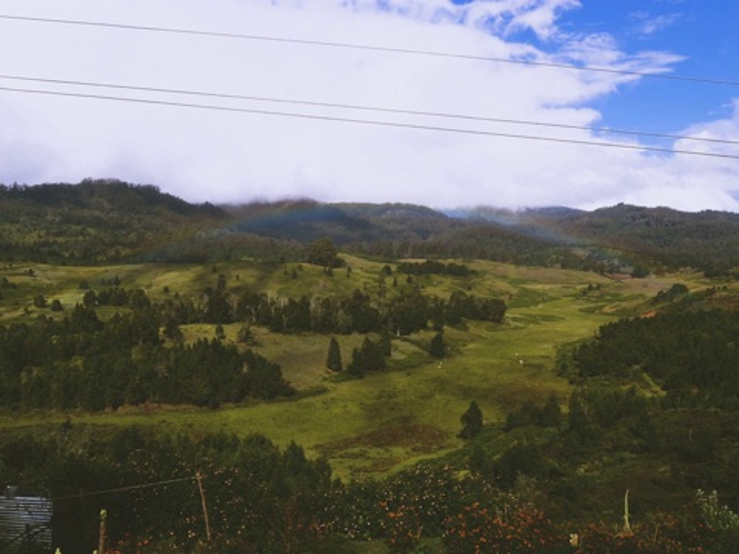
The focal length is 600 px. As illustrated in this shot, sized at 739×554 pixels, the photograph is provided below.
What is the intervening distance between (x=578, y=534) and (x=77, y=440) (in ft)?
118

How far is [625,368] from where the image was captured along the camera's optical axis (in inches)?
2750

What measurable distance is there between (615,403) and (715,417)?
8.50 m

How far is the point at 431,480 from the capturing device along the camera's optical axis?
2715 cm

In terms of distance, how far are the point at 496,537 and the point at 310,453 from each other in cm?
3519

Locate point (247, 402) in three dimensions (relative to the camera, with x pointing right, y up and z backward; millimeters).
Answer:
(-13676, -14033, -66969)

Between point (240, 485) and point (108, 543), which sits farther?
point (240, 485)

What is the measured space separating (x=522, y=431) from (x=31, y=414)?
163 feet

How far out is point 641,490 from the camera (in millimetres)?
32460

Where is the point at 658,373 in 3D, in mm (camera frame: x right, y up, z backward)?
(32336, -10796, -67041)

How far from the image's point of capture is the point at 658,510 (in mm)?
27776

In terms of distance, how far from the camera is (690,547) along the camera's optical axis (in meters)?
18.0

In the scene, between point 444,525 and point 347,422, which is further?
point 347,422

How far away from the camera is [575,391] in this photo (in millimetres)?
62193

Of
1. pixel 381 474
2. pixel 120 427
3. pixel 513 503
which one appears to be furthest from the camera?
pixel 120 427

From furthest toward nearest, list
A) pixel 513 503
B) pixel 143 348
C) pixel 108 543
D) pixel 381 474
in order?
pixel 143 348
pixel 381 474
pixel 513 503
pixel 108 543

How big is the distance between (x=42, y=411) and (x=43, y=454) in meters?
29.4

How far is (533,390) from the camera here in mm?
68200

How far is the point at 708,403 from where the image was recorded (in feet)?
171

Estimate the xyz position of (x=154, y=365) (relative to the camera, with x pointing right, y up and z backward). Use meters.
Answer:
(-24.40, -10.07, -68.12)

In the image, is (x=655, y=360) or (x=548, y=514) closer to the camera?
(x=548, y=514)

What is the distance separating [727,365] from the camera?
202 ft

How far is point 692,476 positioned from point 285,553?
2511 centimetres
